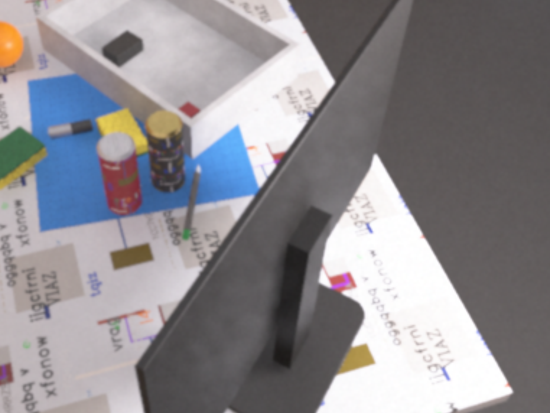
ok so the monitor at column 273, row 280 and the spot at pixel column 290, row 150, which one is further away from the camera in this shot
the monitor at column 273, row 280
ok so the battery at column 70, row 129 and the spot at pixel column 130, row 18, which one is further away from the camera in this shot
the spot at pixel column 130, row 18
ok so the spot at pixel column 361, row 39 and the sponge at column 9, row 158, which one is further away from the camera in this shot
the spot at pixel column 361, row 39
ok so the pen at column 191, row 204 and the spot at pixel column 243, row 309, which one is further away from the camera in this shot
the pen at column 191, row 204
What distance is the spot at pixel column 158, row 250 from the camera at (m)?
approx. 1.095m
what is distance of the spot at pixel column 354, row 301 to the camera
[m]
approx. 1.055m
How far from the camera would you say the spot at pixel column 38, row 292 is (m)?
approx. 1.042m
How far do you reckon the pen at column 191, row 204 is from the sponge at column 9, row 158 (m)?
approx. 0.294m
